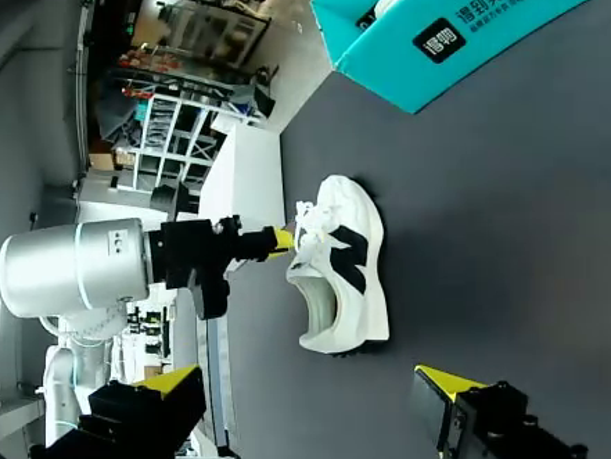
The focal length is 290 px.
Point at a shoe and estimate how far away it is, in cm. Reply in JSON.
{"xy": [338, 232], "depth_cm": 42.0}
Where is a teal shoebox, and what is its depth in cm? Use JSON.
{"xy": [434, 31], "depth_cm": 24.0}
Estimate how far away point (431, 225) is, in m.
0.358
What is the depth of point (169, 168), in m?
4.338
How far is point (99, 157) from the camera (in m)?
3.639
